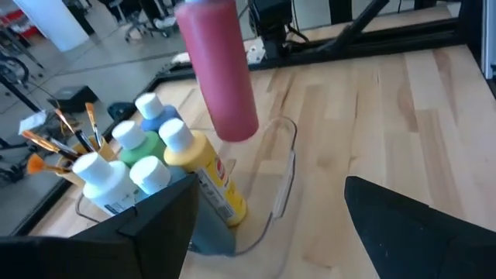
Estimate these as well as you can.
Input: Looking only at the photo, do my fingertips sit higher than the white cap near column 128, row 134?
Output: No.
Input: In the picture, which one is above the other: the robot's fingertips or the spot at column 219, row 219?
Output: In the picture, the robot's fingertips are above the spot at column 219, row 219.
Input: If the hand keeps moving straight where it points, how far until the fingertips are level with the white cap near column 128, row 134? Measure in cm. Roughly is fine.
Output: The white cap near column 128, row 134: 16cm.
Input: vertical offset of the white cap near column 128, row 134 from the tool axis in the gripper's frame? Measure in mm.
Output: You'd move 29mm down.
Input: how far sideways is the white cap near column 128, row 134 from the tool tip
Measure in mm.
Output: 141mm to the left, more or less.
